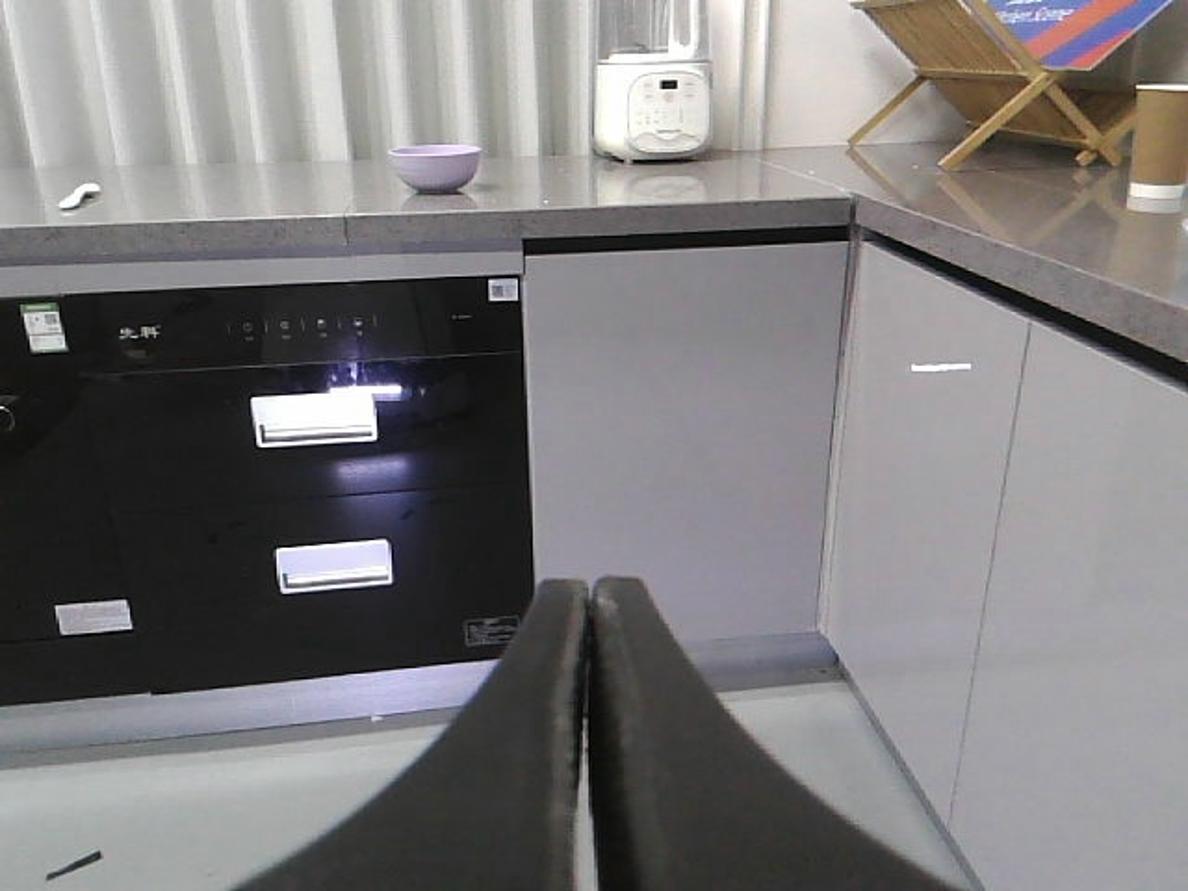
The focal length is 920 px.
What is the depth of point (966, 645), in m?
1.053
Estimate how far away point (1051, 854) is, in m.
0.912
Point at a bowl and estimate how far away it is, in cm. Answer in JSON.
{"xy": [431, 167], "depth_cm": 129.2}
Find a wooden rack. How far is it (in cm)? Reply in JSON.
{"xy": [955, 41], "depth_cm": 150.7}
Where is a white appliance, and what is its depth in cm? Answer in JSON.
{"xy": [654, 103], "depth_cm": 158.5}
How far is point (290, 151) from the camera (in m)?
1.761
